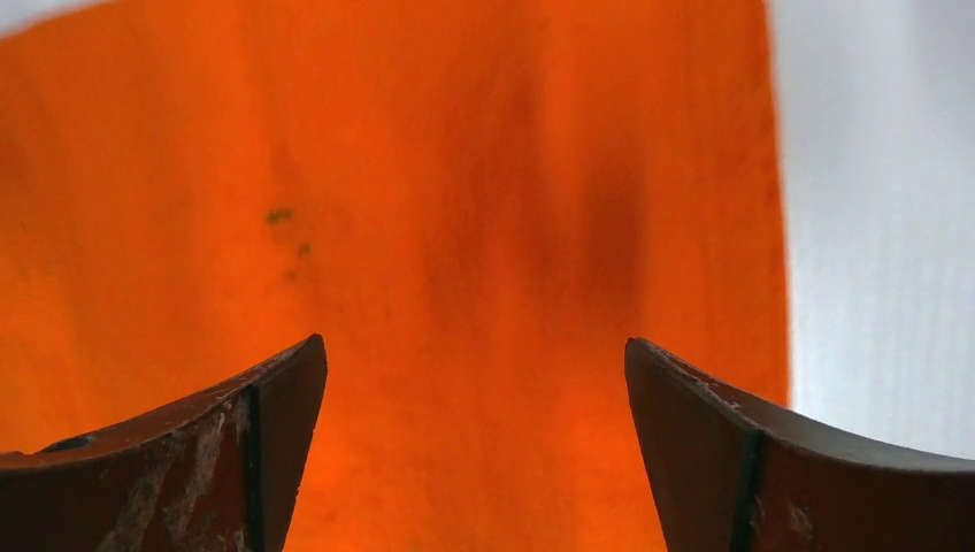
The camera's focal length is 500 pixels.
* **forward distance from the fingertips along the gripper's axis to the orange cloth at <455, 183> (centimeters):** 8.6
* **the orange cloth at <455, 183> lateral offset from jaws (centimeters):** 0.9 to the left
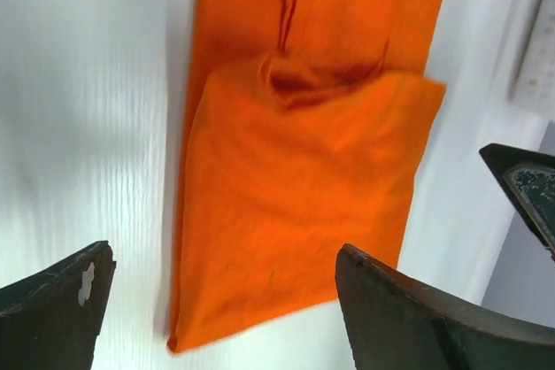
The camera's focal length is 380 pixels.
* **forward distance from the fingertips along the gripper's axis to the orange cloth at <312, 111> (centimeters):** 11.7
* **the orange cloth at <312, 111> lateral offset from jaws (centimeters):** 5.7 to the right
